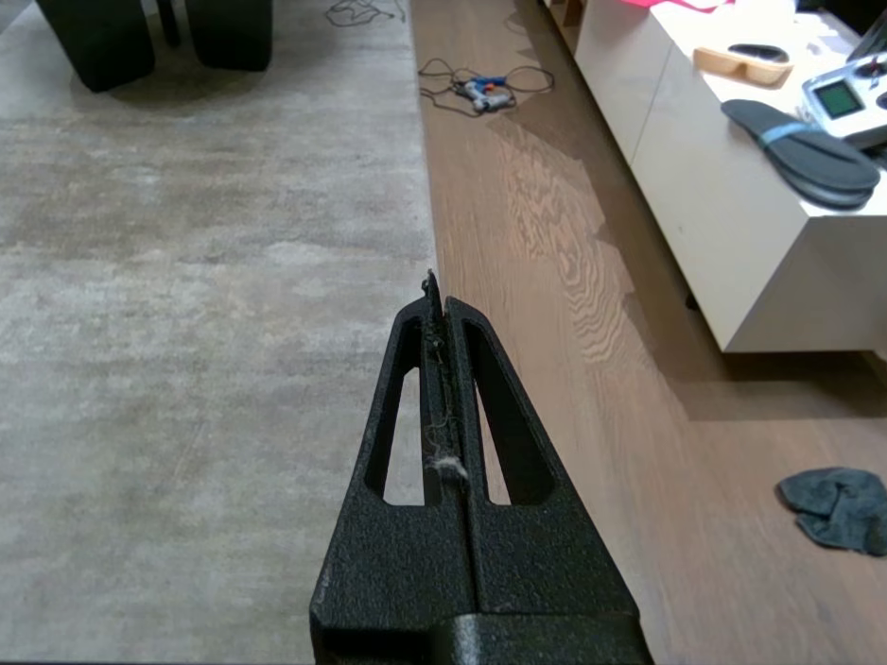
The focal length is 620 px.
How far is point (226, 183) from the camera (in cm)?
151.2
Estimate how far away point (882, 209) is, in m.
0.850
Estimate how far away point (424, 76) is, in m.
1.907
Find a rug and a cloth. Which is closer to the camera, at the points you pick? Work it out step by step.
Rug: pixel (98, 289), depth ≈ 127.0 cm
Cloth: pixel (851, 518), depth ≈ 92.0 cm
Compare the depths: 92.0 < 127.0
Closer: cloth
